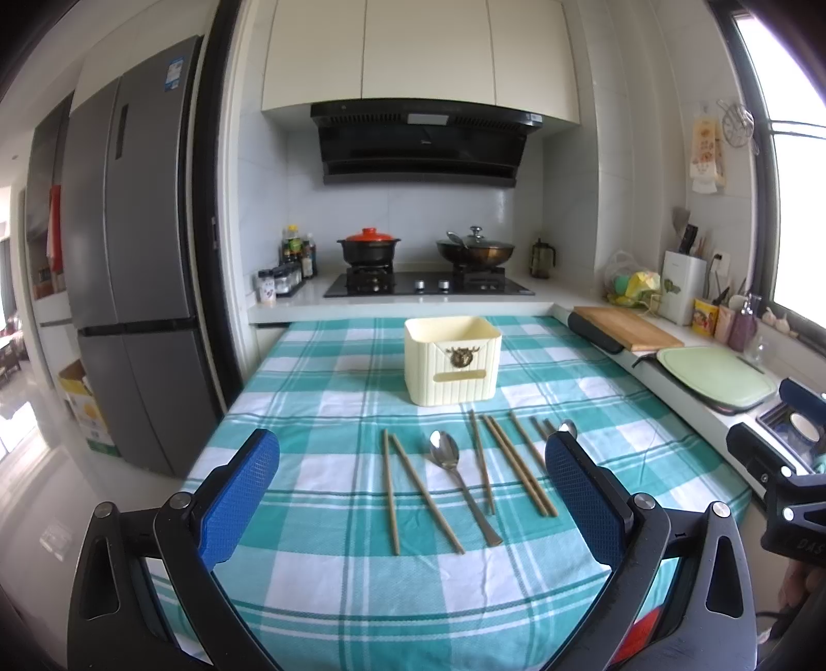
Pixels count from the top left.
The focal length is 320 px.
Operator: To set a sponge in the opposite half of the image from the part of the fridge at (x=164, y=371), should the robot put it in the right or left half?
Robot: right
Operator: Should the camera swing right or left to carry the fridge at (x=164, y=371) away from the centre of the view?
Robot: right
